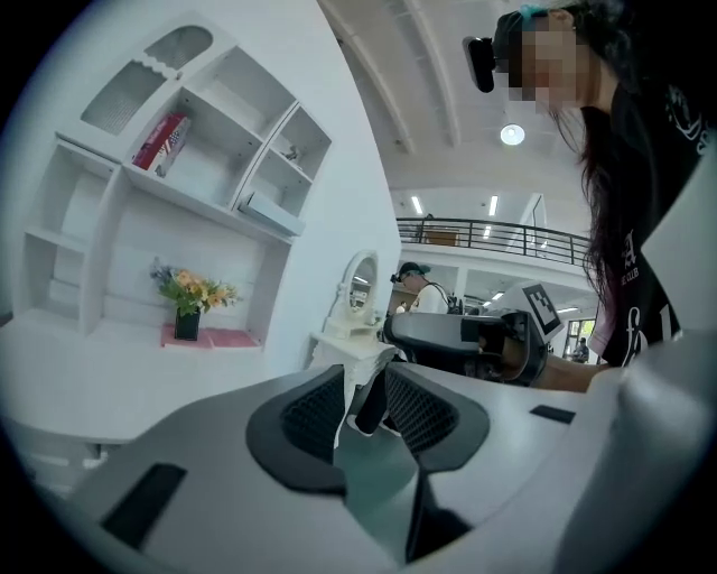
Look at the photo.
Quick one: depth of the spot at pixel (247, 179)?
That's 0.50 m.
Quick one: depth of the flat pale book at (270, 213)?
That's 0.54 m.
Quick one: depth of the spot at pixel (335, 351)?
That's 1.10 m.
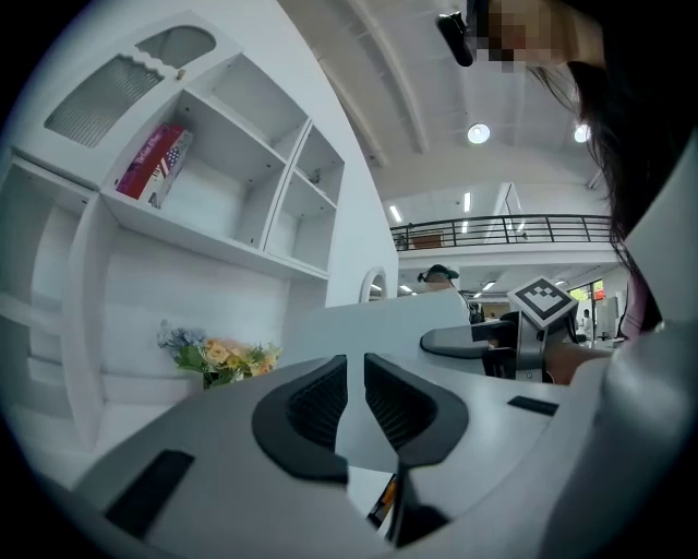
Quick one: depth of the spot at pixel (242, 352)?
That's 0.33 m.
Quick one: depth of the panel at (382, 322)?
That's 0.22 m.
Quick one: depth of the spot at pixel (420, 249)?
That's 4.13 m.
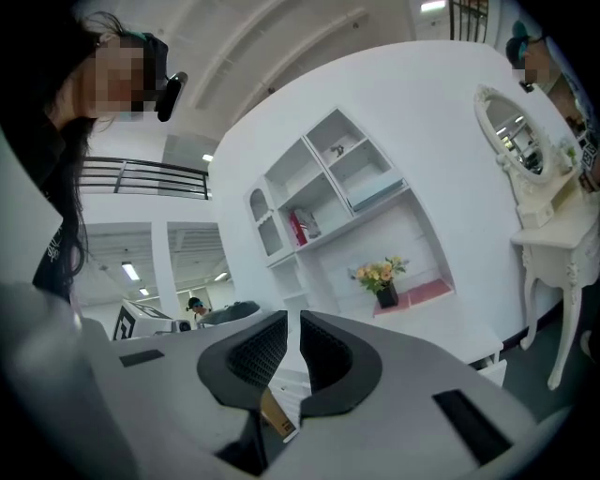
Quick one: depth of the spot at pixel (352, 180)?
That's 0.88 m.
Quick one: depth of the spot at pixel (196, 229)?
That's 2.06 m.
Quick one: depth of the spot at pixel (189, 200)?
That's 1.94 m.
